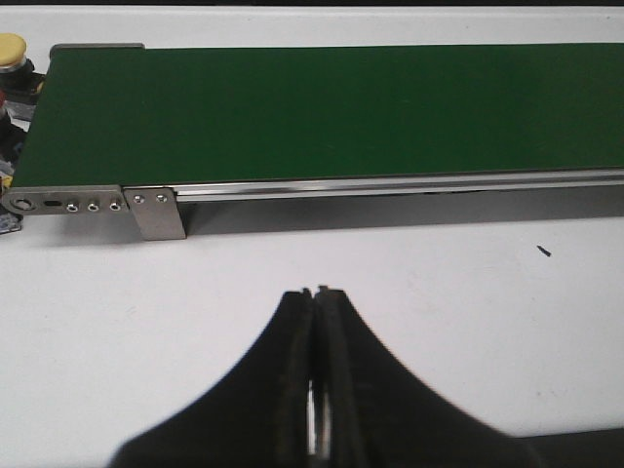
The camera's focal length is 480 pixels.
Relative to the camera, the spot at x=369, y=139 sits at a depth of 0.374 metres.
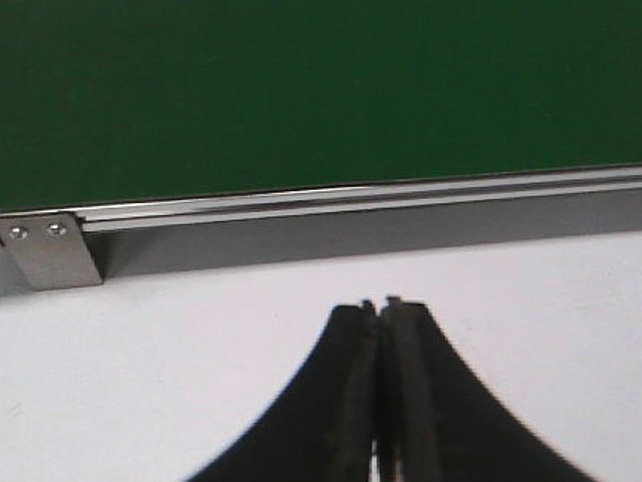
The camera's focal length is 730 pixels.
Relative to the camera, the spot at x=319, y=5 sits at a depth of 0.394 metres.
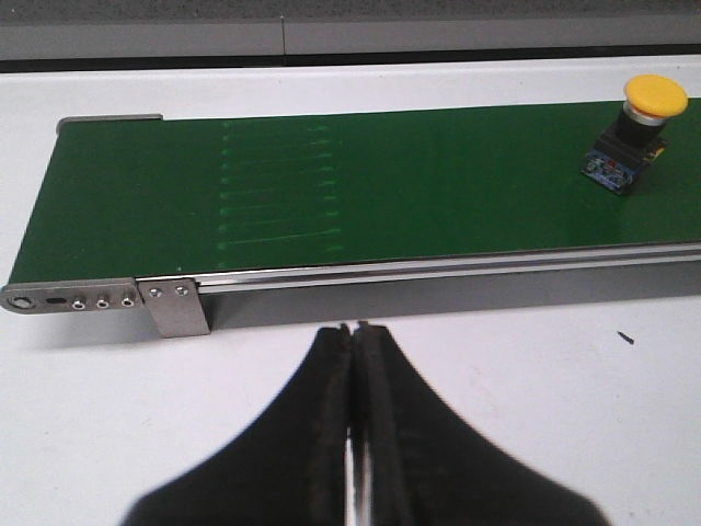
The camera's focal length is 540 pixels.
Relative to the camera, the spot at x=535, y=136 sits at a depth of 0.425 metres.
